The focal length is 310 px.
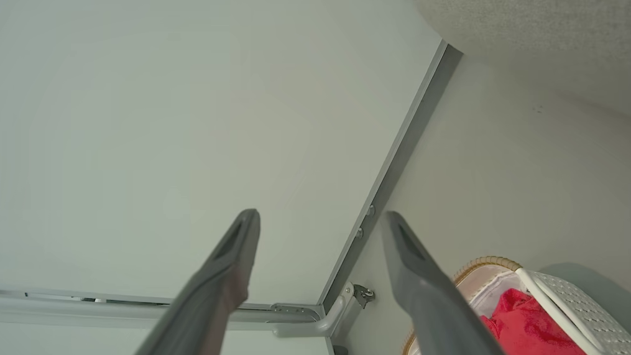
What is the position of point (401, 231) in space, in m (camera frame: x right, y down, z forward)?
(0.027, 0.017, 0.095)

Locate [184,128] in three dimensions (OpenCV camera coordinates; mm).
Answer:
(-282, -106, 661)

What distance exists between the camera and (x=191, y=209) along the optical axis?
0.758 meters

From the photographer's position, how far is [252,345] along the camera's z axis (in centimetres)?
80.6

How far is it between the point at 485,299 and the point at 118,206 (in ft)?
2.542

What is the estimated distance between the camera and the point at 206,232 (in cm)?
80.0

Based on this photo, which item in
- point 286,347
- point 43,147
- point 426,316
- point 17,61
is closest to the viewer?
point 426,316

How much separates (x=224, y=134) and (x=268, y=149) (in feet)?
0.340

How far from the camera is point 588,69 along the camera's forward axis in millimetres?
219

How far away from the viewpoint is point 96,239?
74.0cm

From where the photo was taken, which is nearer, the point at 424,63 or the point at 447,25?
the point at 447,25

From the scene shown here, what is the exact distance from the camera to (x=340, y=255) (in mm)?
937

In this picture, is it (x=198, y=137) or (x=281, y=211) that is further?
(x=281, y=211)

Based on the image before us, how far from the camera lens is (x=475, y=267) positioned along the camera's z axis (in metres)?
0.400

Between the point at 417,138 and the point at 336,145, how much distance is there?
0.757ft

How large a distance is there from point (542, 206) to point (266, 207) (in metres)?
0.582

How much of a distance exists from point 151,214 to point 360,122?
557 millimetres

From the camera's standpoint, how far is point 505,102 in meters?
0.586

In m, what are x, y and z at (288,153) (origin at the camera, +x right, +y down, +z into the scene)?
(-0.065, -0.056, 0.737)

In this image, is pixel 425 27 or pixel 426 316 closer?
pixel 426 316

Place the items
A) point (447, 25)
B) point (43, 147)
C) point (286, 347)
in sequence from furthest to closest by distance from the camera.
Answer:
point (286, 347) → point (43, 147) → point (447, 25)

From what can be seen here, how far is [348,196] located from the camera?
832 millimetres

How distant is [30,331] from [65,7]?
2.328 ft
